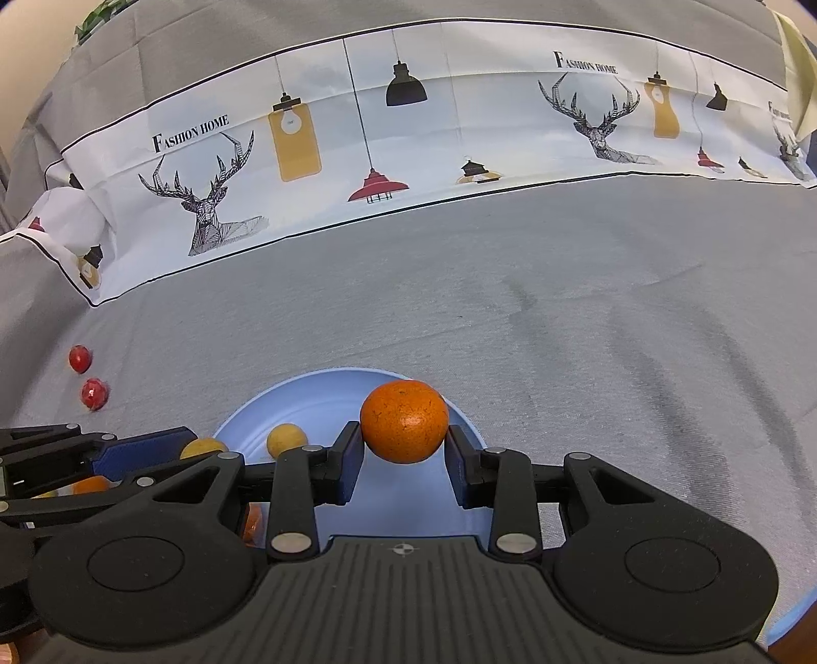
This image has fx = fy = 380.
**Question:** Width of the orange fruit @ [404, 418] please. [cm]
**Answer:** I'd put it at 3.2 cm.

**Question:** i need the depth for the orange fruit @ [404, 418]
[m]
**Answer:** It's roughly 0.132 m from the lens.

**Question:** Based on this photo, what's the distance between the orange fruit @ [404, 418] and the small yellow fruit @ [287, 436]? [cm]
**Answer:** About 13.5 cm, straight-line.

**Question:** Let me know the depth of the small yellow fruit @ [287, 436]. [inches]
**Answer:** 9.4 in or so.

